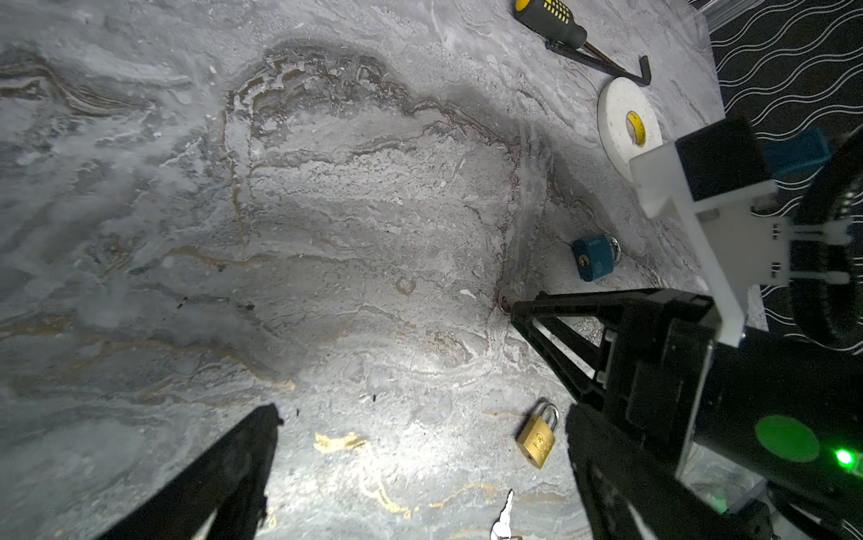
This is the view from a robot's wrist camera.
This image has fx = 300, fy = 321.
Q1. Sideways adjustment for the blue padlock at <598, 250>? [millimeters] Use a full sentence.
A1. The left/right displacement of the blue padlock at <598, 250> relative to the tool tip is 165 mm to the right.

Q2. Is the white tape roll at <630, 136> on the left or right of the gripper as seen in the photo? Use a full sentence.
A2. Measured against the claw, the white tape roll at <630, 136> lies right.

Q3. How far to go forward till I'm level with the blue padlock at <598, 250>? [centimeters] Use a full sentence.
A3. Counting only the direction the gripper points, the blue padlock at <598, 250> is ahead of the jaw tips by 18.8 cm.

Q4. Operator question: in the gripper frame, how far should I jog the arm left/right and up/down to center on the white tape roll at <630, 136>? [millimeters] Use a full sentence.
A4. To line the gripper up with the white tape roll at <630, 136> in its own frame, it should move 256 mm to the right and 41 mm up.

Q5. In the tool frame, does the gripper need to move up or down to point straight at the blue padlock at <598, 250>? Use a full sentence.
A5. To aim directly at the blue padlock at <598, 250>, the end effector must shift, in its own frame, down.

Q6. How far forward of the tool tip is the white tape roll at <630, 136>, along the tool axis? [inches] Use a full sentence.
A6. Along where the gripper points, the separation between its tips and the white tape roll at <630, 136> is 12.7 in.

